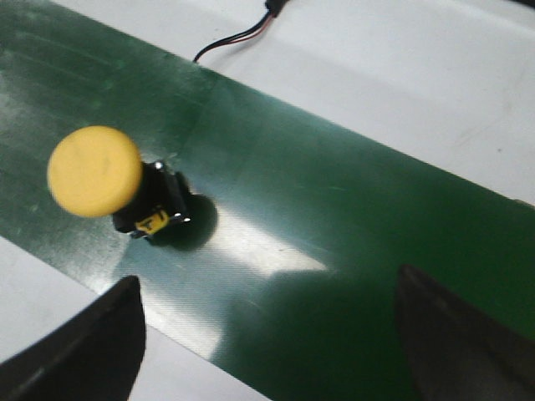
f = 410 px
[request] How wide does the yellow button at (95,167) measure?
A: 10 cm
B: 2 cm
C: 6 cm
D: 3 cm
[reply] D
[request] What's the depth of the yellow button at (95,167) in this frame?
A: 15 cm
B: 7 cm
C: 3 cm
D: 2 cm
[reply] A
